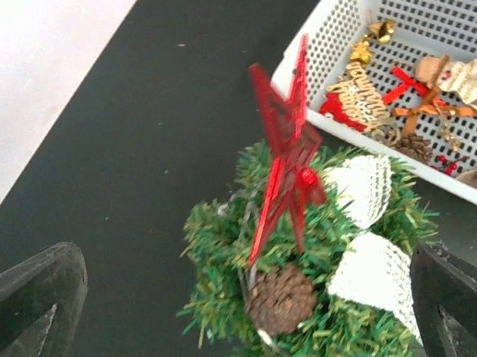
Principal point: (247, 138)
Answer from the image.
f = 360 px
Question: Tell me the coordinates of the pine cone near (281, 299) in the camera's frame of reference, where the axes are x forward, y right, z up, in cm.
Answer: (19.8, 1.9, -8.8)

